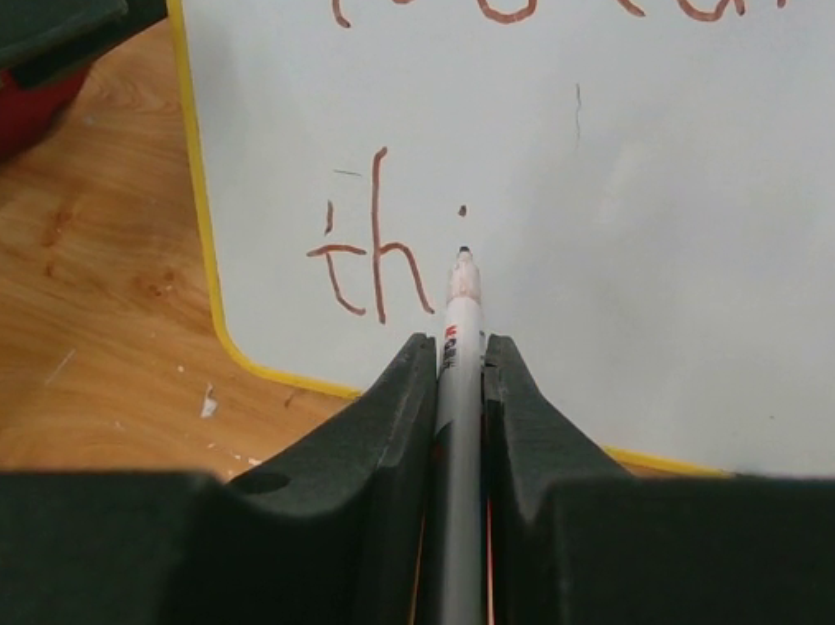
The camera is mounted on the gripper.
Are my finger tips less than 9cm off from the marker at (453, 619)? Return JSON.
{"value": true}

